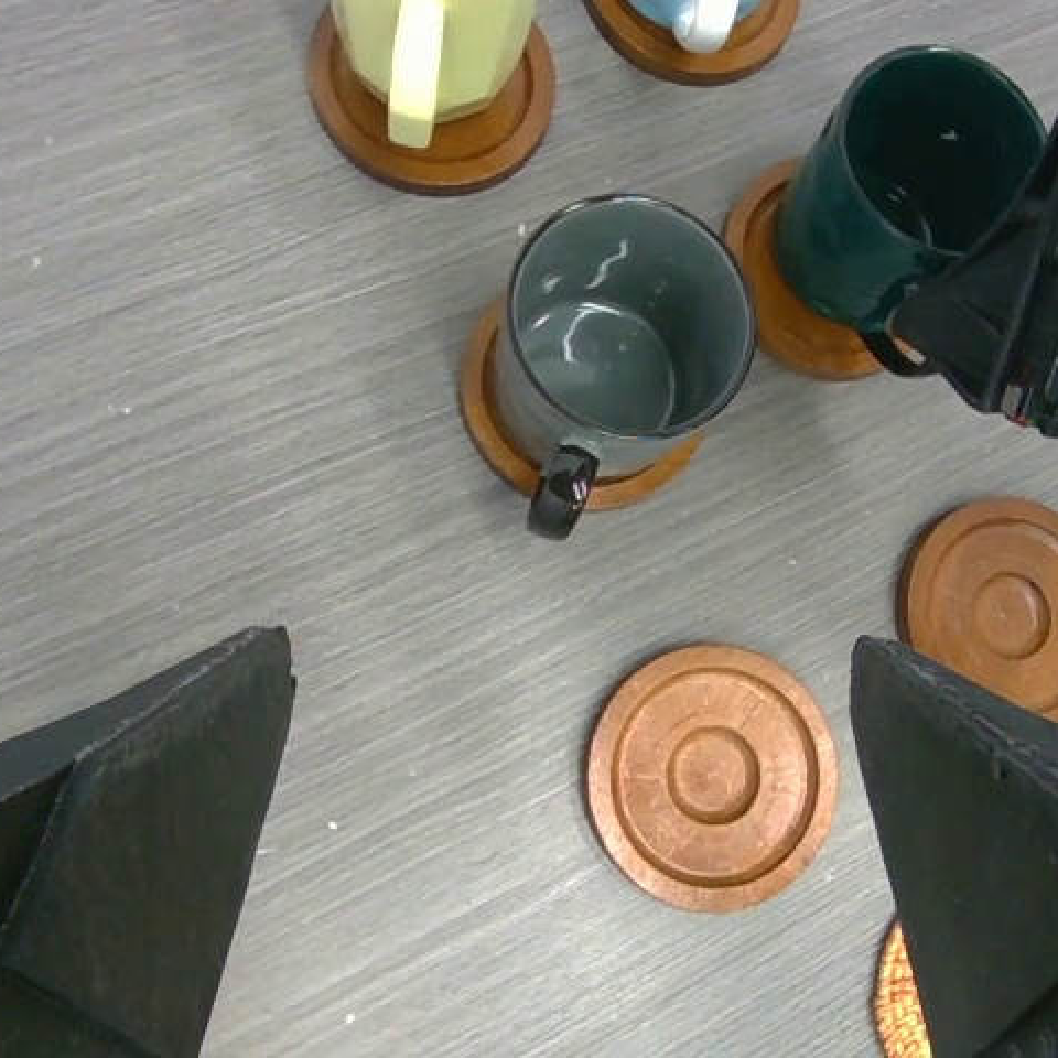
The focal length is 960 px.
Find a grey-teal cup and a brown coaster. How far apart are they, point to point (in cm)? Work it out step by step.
Grey-teal cup: at (627, 329), depth ≈ 41.2 cm
Brown coaster: at (710, 783), depth ≈ 40.1 cm
Gap across the image ≈ 19.6 cm
Depth gap = 41.2 − 40.1 = 1.1 cm
Total distance = √(gap across the image² + depth gap²) = √(19.6² + 1.1²) = 19.6 cm
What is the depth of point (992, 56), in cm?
49.5
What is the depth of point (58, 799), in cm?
8.4
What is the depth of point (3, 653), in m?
0.36
